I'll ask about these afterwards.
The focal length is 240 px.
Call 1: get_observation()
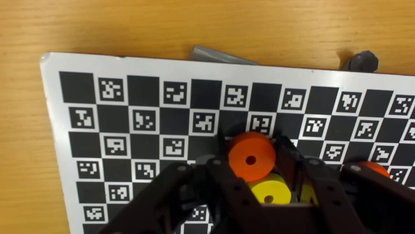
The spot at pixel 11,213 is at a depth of 19.2 cm.
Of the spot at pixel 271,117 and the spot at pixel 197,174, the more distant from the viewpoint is the spot at pixel 271,117.
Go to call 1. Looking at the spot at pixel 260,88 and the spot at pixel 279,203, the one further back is the spot at pixel 279,203.
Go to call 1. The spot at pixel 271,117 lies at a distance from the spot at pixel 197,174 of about 7.2 cm.
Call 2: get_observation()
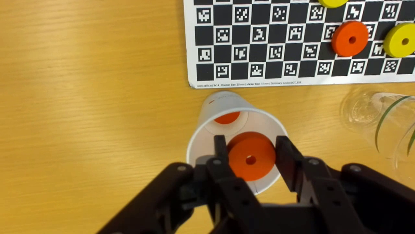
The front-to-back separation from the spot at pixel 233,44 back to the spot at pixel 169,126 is 4.5 cm.
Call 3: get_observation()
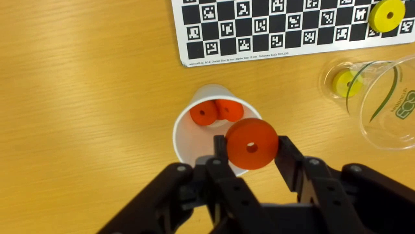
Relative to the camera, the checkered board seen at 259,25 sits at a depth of 28.3 cm.
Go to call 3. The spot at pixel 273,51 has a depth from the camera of 29.7 cm.
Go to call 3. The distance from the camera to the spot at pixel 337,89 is 30.8 cm.
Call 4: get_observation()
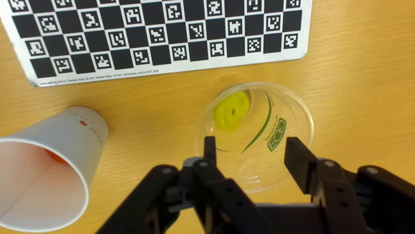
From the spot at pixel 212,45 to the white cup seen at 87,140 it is 15.4 cm.
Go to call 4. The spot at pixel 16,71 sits 25.1 cm from the camera.
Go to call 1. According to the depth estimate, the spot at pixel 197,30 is 16.2 cm from the camera.
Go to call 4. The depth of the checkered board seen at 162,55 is 25.0 cm.
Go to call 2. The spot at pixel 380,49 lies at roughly 27.3 cm from the camera.
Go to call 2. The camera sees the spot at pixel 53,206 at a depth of 34.7 cm.
